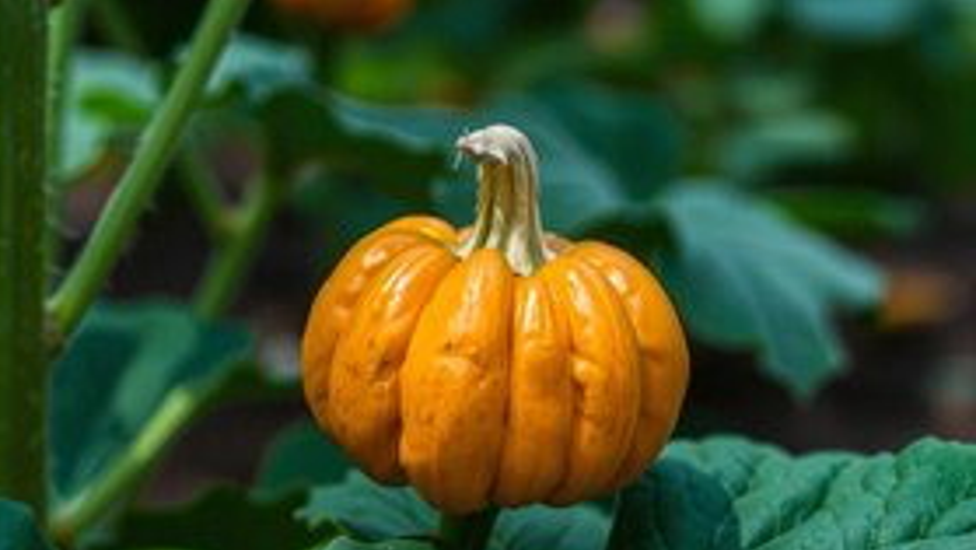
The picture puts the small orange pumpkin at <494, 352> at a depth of 725 millimeters.
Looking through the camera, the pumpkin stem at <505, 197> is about 743 millimeters away.
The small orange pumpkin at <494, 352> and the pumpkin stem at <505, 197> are 36 millimeters apart.
